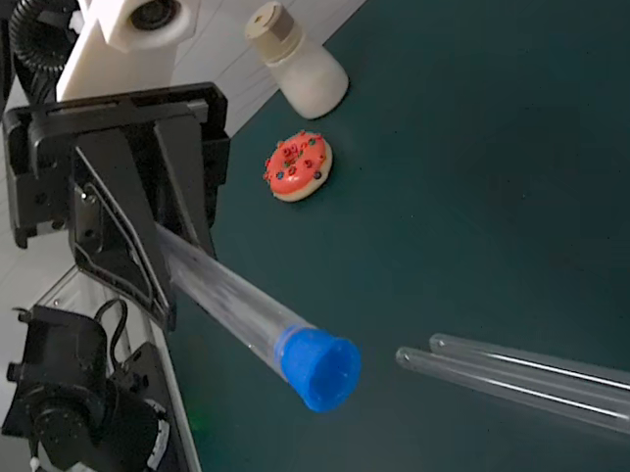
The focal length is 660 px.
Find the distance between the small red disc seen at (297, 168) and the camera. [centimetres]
63.2 centimetres

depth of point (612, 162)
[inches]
18.7 inches

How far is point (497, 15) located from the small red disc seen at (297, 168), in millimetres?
227 millimetres

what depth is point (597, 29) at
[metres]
0.546 metres

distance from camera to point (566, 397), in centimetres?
41.0 centimetres

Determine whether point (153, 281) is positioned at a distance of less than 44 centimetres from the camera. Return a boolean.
true

